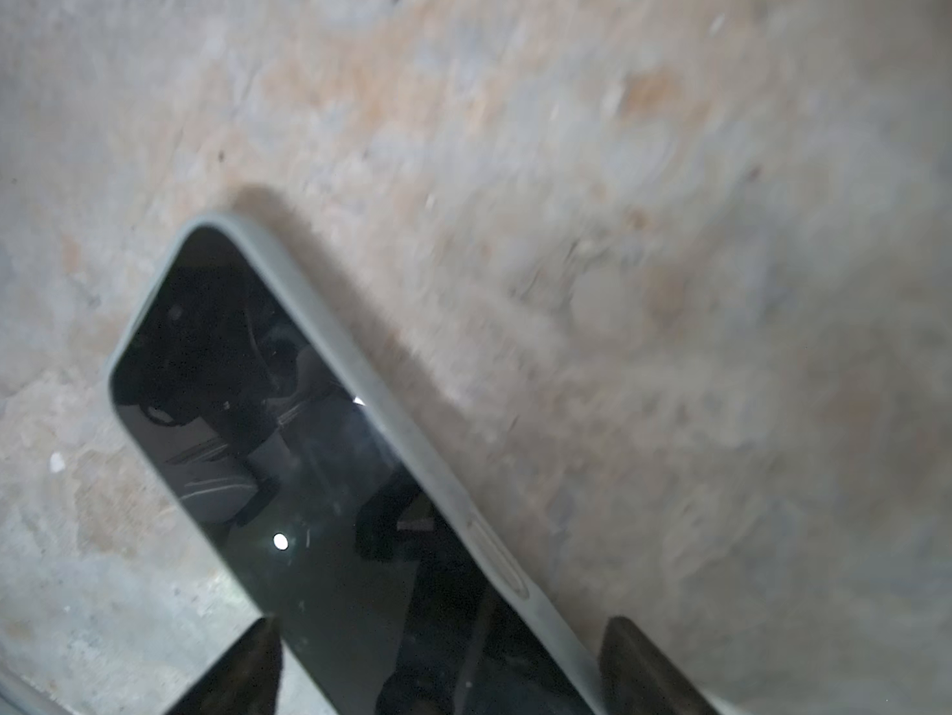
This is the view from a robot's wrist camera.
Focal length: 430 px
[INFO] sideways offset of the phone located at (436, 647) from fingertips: Right: 0.2 centimeters
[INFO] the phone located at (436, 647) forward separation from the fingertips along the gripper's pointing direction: 1.3 centimeters
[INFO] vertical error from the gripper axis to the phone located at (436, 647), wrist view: Down: 1.8 centimeters
